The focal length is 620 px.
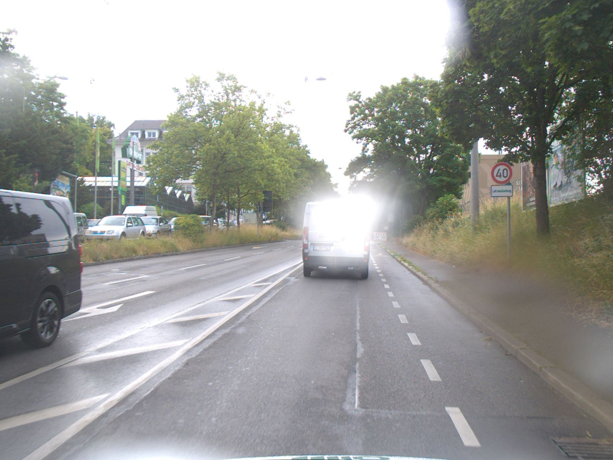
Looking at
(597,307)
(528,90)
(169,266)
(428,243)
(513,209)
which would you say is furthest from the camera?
(428,243)

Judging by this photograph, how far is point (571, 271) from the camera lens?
11.5 m

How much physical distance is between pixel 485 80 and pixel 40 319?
13141mm

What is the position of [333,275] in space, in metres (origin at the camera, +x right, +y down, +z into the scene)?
(0.82, 1.33, 19.03)

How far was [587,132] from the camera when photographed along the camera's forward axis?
1940 centimetres

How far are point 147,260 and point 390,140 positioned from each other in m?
37.4

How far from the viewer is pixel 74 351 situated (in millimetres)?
7085

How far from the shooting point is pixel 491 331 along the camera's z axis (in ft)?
30.3

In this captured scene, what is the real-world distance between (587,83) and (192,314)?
11.6m

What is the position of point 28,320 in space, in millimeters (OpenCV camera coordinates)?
(-3349, 1039, 7476)

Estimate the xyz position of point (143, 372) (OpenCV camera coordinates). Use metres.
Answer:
(-1.63, 1.36, 6.23)

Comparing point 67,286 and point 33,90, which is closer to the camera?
point 67,286

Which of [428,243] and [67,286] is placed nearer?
[67,286]

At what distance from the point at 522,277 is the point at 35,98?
137 feet

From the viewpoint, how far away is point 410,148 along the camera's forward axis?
57.9m

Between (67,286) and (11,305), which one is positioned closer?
(11,305)

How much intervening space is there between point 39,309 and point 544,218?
14721 mm

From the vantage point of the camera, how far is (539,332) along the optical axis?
8.49 m

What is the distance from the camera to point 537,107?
17436 mm

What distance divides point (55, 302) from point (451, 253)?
65.4ft

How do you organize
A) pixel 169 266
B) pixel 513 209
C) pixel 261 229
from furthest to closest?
pixel 261 229
pixel 513 209
pixel 169 266

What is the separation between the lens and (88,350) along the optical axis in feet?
23.8

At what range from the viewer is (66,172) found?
44.8 metres
